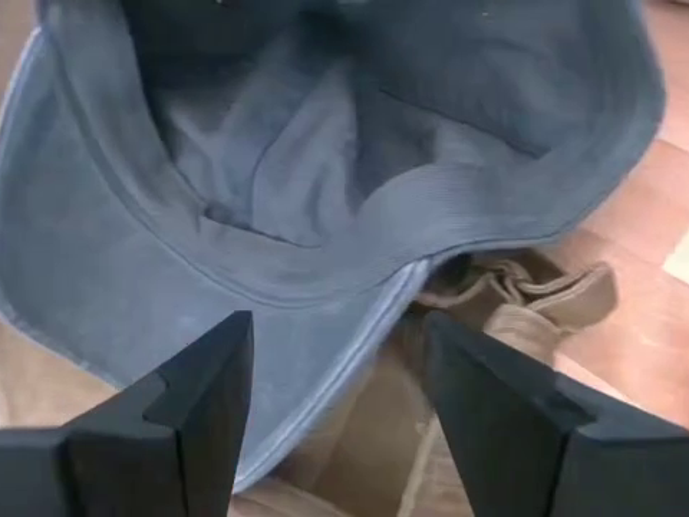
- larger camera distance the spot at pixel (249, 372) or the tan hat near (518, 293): tan hat near (518, 293)
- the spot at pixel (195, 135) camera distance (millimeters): 189
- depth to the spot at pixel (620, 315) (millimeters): 190
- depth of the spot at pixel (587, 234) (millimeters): 199
